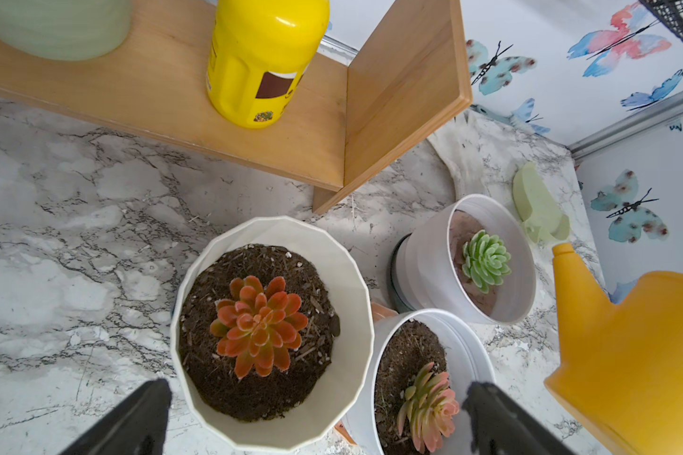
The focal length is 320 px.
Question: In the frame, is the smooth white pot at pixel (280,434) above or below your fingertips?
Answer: In the frame, the smooth white pot at pixel (280,434) is below the fingertips.

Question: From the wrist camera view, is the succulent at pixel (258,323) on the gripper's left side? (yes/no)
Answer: Yes

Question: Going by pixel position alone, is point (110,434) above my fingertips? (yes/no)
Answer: No.

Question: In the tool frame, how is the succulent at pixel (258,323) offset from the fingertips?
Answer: In gripper coordinates, the offset from the fingertips to the succulent at pixel (258,323) is 1.6 inches to the left, 2.7 inches down and 3.9 inches forward.

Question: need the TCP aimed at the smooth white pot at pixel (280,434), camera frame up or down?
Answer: To face the smooth white pot at pixel (280,434) head-on, the arm should shift in its camera frame down.

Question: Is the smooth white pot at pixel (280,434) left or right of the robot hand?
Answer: Horizontally, the smooth white pot at pixel (280,434) is offset from the gripper to the left.

